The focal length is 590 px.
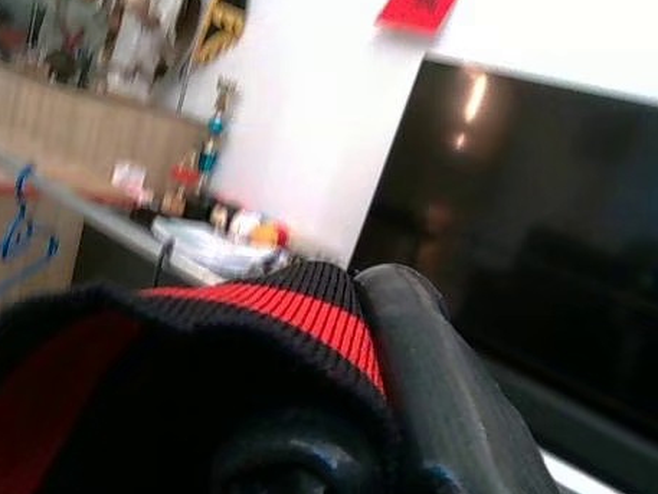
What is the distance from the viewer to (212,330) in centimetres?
7.6

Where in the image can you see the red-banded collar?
[246,316]

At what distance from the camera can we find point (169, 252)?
812mm

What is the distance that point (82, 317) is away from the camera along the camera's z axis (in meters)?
0.074

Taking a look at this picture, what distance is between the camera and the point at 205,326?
7.6cm

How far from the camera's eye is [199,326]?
76 millimetres
